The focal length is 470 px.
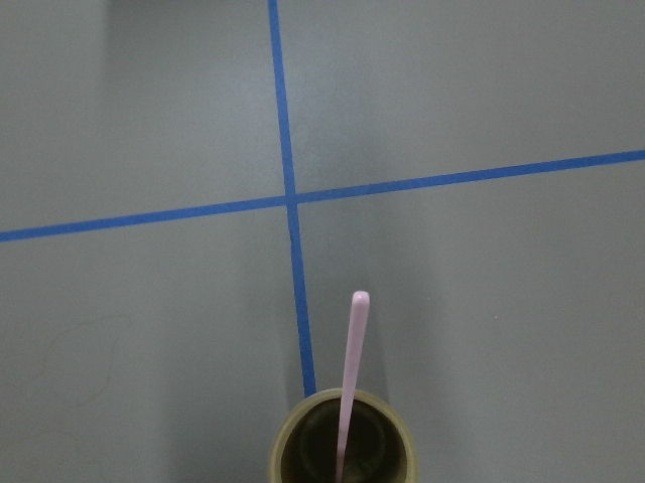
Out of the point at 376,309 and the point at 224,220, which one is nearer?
the point at 376,309

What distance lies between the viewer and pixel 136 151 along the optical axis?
464mm

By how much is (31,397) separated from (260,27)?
1.381ft

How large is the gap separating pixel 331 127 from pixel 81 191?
252 millimetres

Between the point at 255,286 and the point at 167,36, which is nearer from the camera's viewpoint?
the point at 255,286

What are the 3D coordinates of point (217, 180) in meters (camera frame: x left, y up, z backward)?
(0.103, 0.058, -0.450)

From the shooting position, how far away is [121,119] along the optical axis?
1.562ft

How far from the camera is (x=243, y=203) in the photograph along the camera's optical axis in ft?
1.449

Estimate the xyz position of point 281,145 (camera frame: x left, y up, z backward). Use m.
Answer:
(0.041, 0.093, -0.458)

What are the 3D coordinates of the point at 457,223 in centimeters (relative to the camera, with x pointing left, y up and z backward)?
(-12.2, 1.5, -42.5)

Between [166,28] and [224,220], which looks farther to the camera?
[166,28]

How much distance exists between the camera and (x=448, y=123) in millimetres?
457

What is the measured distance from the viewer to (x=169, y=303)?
16.39 inches

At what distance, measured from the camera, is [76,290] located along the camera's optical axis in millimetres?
424

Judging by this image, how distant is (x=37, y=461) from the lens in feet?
1.254

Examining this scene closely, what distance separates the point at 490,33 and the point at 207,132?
0.310 meters

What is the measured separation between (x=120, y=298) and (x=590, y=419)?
1.342 ft

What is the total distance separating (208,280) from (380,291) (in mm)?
155

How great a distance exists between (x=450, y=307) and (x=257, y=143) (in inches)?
9.46

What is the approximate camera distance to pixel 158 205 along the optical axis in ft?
1.460

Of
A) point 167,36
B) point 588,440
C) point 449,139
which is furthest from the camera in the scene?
point 167,36

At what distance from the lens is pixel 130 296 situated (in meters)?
0.420

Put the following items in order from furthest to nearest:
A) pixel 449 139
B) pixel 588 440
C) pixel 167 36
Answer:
pixel 167 36 > pixel 449 139 > pixel 588 440
